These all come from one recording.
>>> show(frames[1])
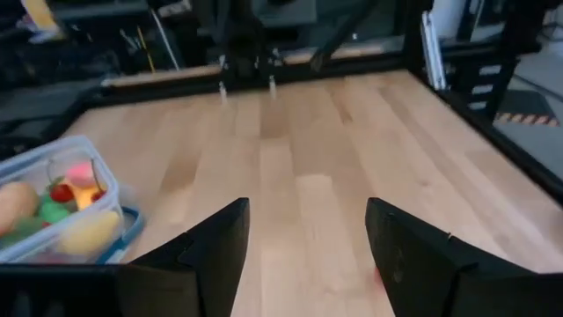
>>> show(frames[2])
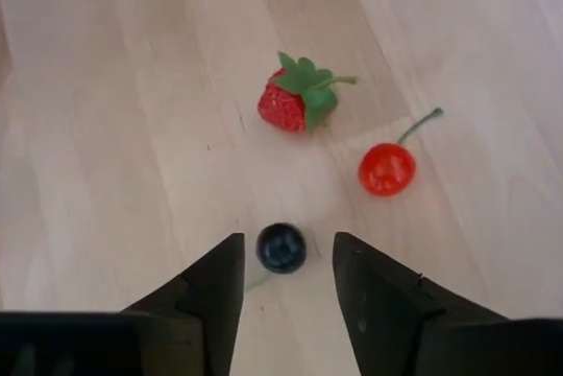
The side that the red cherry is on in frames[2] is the right.
